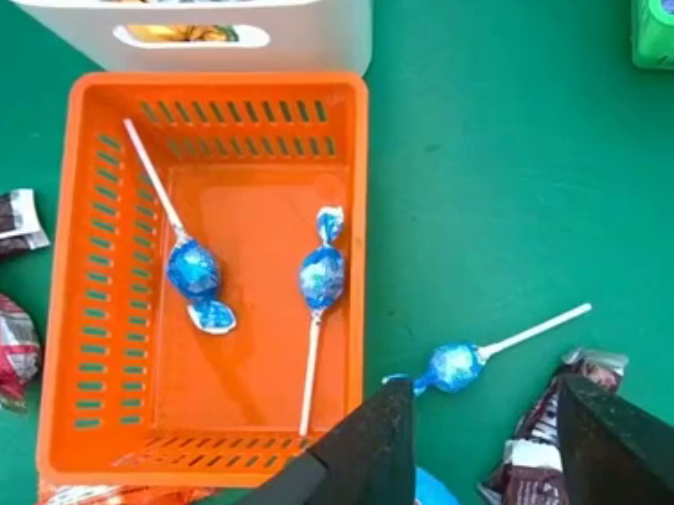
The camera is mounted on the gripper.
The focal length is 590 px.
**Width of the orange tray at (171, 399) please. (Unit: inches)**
Probably around 4 inches.

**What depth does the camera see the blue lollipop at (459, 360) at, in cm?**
Close to 24 centimeters.

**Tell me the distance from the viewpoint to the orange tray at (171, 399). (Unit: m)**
0.26 meters, roughly.

